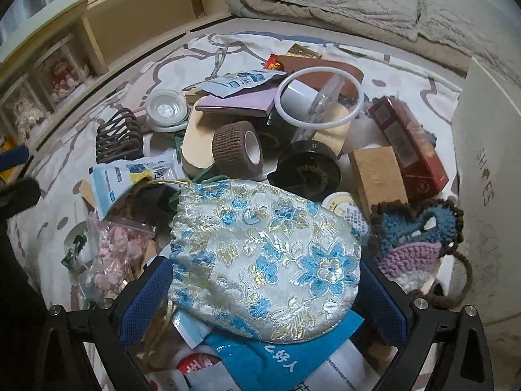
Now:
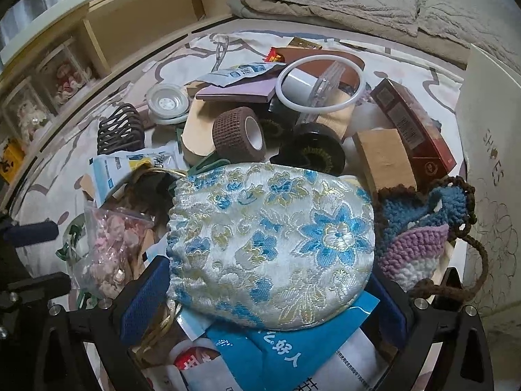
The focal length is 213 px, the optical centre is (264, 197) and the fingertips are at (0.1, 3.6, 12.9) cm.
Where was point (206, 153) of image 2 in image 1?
[205, 166]
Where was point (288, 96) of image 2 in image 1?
[287, 110]
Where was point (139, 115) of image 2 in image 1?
[137, 120]
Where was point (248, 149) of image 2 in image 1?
[247, 164]
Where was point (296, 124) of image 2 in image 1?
[293, 139]
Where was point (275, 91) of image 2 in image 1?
[274, 105]
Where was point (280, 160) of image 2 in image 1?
[278, 177]
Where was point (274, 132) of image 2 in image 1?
[271, 144]
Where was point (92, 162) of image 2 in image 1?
[92, 171]
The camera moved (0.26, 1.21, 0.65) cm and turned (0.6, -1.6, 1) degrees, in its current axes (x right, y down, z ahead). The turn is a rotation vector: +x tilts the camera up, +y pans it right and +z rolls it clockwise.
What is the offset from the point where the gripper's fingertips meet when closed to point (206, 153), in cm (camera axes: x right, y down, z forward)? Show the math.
Match in image 1: (205, 166)
Lens distortion: small
With the camera's turn undone = (205, 166) rotated by (-0.6, 1.6, -1) degrees = (211, 169)
Shift in y = 169 − 153 = 16 px
Pixels from centre = 169 − 197 = -28 px
Depth = (focal length × move down − pixels from centre × move ahead) ÷ shift = (213 × 1.21 − (-28) × 0.65) ÷ 16 = (257.73 − (-18.2)) ÷ 16 = 275.93 ÷ 16 = 17.2 cm
Right of the camera ≈ -4.9 cm
Down from the camera ≈ -3.7 cm
From the fingertips = (right, down, depth) − fingertips = (-4.9, -3.7, 17.2) − (0.1, 3.6, 12.9) = (-5.0, -7.3, 4.3) cm
Would closing now pinch that exact spot? no
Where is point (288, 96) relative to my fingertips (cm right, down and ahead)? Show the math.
Match in image 1: (287, 110)
Lens distortion: too large to triangulate
Estimated depth ≈ 17.1 cm
Right of the camera ≈ 2.1 cm
Down from the camera ≈ -8.8 cm
From the fingertips = (right, down, depth) − fingertips = (2.1, -8.8, 17.1) − (0.1, 3.6, 12.9) = (2.0, -12.4, 4.2) cm
Would closing now pinch that exact spot? no
